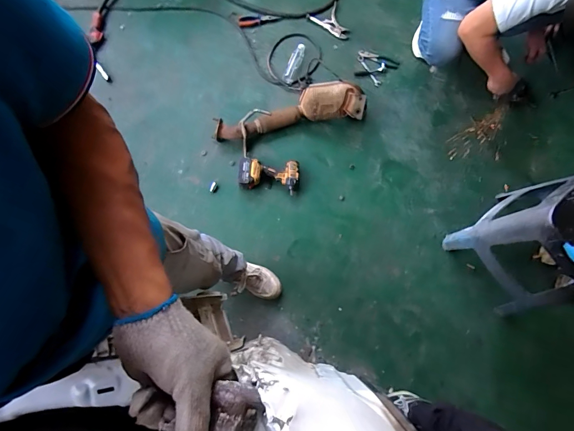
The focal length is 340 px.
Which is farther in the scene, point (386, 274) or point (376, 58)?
point (376, 58)

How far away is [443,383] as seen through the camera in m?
1.217

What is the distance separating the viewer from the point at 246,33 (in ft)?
5.740

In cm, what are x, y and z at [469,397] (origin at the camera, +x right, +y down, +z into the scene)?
(64.0, 63.9, 118.3)

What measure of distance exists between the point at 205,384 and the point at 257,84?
1.556 meters

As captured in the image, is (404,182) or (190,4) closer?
(404,182)

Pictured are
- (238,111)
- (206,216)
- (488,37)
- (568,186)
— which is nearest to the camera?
(568,186)

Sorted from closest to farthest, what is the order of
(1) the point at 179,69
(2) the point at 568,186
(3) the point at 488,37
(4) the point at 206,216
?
(2) the point at 568,186 → (3) the point at 488,37 → (4) the point at 206,216 → (1) the point at 179,69

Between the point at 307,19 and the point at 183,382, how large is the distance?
6.177ft

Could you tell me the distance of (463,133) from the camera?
1517mm

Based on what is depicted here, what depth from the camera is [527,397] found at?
114.9 cm

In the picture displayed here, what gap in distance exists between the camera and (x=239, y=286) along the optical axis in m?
1.238

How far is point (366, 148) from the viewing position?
1.519 m

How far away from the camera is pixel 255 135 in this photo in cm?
151.0

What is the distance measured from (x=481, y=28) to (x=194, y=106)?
48.16 inches

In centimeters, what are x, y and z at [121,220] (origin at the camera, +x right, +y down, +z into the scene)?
(-15.4, 0.4, 31.4)

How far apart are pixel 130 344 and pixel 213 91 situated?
1589 millimetres

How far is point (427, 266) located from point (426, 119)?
67.0 centimetres

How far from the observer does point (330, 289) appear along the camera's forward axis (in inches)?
52.60

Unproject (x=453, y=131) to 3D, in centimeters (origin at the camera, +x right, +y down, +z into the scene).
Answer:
(75.1, -38.0, 152.6)

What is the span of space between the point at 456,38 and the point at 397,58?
412 millimetres

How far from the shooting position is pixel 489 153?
1509 mm

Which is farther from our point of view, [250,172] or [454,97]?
[454,97]
